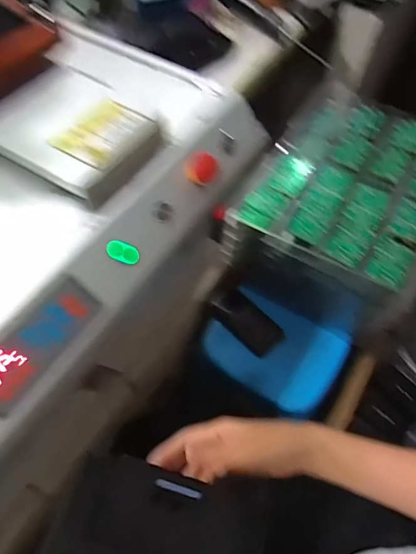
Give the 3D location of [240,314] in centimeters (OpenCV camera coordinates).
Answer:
(8.3, 9.6, 93.3)

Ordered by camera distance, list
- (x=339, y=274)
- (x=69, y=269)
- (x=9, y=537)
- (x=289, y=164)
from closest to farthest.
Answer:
(x=69, y=269)
(x=9, y=537)
(x=339, y=274)
(x=289, y=164)

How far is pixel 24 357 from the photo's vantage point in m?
0.285

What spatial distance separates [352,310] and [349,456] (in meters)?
0.376

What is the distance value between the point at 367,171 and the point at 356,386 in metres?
0.453

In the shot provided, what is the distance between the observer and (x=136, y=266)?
1.140ft

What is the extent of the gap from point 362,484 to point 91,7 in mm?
927

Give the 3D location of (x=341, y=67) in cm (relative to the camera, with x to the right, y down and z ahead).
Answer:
(31.8, -49.3, 92.7)

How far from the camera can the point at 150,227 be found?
14.32 inches

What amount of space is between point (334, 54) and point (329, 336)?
2.143ft

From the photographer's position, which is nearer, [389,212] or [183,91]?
[183,91]

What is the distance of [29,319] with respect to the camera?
0.290m

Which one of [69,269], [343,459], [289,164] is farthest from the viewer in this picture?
[289,164]

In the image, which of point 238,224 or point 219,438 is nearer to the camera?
point 219,438

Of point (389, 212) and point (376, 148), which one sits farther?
point (376, 148)

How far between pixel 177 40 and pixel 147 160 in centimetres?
43.8

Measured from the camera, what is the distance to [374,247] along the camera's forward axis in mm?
666

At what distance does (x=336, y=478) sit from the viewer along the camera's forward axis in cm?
37.0

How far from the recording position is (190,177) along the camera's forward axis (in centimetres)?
38.6

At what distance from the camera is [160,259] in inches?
14.34

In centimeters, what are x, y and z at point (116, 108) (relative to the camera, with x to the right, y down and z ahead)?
(-8.6, -15.6, 36.6)

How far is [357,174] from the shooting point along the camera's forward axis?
2.499 ft

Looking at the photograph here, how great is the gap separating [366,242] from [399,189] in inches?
6.00
